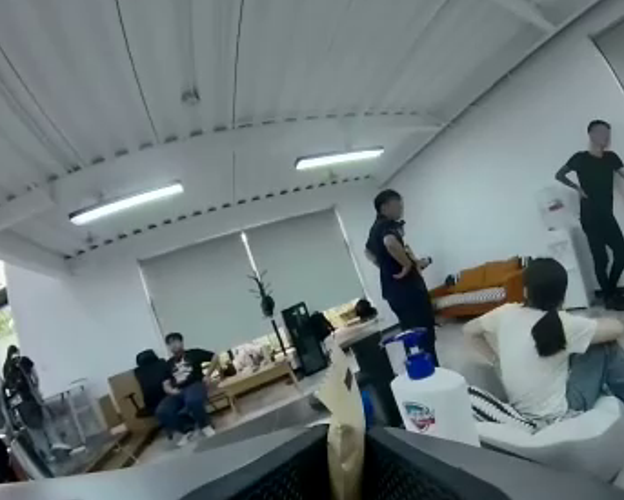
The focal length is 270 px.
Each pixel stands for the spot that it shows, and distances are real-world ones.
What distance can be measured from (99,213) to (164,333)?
2208 millimetres

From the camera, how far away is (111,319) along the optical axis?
372.9cm

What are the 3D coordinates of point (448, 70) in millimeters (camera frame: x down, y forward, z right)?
(-2065, 2607, 1434)

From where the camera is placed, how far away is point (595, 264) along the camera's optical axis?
1708 mm

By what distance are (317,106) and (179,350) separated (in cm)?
327.5

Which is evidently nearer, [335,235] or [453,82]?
[453,82]

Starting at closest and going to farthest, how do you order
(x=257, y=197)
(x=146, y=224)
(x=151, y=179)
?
(x=151, y=179) < (x=146, y=224) < (x=257, y=197)

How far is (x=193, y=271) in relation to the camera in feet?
14.075

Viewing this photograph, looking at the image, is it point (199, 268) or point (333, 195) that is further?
point (333, 195)

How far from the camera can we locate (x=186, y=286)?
4.217 meters

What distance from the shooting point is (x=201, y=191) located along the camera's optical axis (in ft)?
12.178

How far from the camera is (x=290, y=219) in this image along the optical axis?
488.0 cm

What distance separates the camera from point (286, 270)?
15.336ft

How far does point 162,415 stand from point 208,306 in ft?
6.251

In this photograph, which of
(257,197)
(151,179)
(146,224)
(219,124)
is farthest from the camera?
(257,197)

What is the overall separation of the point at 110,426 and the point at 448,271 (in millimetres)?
5825

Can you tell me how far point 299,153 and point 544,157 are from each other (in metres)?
3.007

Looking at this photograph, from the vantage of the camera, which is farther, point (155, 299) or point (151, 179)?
point (155, 299)

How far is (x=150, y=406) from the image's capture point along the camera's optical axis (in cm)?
323.3

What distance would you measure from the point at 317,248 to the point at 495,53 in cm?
385.3

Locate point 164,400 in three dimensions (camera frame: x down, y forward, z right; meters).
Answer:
(1.637, 2.665, -1.723)

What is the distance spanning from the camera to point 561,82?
200.7 centimetres

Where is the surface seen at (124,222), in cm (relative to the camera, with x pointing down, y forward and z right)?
(-44.7, 360.6, -265.2)
